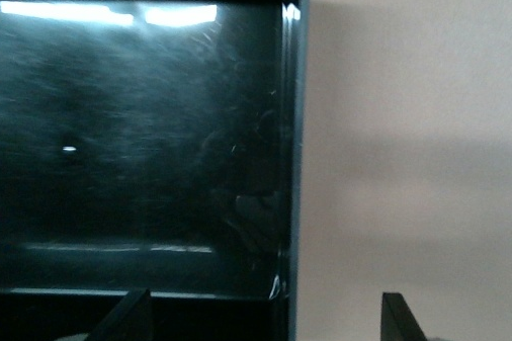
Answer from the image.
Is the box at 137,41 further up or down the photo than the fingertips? up
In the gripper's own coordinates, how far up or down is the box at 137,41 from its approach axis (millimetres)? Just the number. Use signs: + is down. -126
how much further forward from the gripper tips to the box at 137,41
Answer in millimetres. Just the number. 113
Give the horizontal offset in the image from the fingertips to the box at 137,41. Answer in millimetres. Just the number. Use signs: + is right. -95
